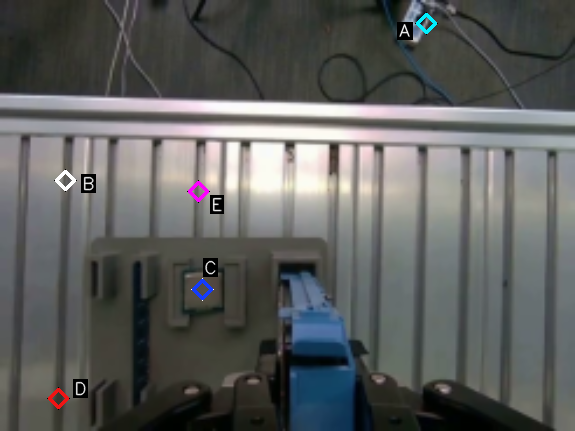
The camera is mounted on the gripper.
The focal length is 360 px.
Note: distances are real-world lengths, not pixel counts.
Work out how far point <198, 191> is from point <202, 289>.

About 88 mm.

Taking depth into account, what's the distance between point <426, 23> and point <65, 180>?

About 1252 mm.

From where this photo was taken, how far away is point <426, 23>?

About 1179 mm.

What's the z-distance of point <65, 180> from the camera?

About 323 mm.

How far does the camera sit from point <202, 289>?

About 301 mm.

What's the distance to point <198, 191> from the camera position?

About 325 mm.

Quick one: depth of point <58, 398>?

About 317 mm.

